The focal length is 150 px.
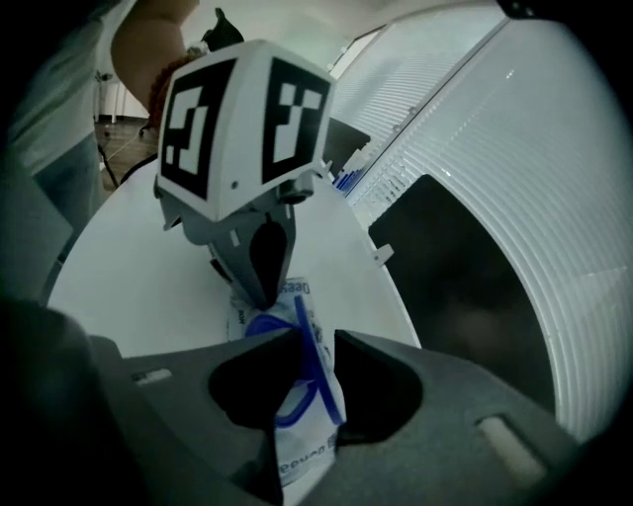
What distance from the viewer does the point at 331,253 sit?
31.2cm

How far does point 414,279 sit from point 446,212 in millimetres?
169

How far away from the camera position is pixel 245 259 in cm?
11.7

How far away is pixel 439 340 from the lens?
23.9 centimetres

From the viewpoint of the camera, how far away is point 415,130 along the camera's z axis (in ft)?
1.139

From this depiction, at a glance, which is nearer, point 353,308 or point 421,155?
point 353,308

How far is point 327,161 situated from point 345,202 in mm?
322

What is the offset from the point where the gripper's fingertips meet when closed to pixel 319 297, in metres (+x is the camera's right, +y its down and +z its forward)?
(0.011, 0.018, 0.125)

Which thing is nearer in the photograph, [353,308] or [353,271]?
[353,308]

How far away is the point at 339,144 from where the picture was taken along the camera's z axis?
63.4 cm

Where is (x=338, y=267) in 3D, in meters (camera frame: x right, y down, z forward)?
(0.043, 0.028, 0.298)

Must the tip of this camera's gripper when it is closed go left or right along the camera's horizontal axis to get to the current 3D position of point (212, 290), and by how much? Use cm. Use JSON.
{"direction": "left", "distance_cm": 11.8}

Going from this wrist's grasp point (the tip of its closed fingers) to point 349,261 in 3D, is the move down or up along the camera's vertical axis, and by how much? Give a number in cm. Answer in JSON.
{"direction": "up", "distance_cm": 3.5}

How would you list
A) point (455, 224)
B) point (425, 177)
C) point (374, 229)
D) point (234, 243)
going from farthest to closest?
1. point (374, 229)
2. point (425, 177)
3. point (455, 224)
4. point (234, 243)

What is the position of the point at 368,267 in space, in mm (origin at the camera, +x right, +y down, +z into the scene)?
(125, 34, 354)

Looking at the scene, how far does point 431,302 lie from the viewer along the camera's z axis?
0.272 meters

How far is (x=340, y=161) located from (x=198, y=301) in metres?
0.707

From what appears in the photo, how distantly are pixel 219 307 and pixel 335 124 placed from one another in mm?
1003

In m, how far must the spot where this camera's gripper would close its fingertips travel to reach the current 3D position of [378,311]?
0.230

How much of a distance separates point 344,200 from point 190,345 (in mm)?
574

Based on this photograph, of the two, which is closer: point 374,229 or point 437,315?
point 437,315

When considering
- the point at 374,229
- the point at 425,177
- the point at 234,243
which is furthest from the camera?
the point at 374,229

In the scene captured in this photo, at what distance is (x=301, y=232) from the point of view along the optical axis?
0.989ft

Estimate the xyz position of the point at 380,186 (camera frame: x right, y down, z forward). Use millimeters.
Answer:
(213, -228, 459)

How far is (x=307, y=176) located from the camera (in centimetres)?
10.9

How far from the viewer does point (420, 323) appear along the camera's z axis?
0.283 metres

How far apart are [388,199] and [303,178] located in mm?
413
